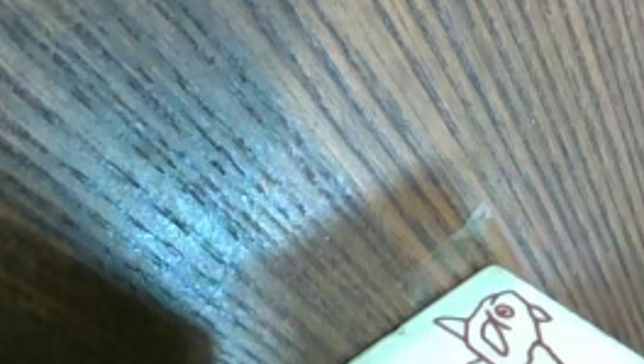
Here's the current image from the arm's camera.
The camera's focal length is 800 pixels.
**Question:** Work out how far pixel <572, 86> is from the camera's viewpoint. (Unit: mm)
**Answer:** That's 118 mm.

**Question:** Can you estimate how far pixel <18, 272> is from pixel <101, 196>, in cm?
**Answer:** 1.1 cm

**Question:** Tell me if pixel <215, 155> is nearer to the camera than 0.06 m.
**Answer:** no

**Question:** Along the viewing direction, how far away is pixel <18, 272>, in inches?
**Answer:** Looks like 2.9 in.

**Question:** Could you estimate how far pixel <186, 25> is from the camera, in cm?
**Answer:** Depth: 7.3 cm.

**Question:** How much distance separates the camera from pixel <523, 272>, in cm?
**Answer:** I'd say 13.4 cm.

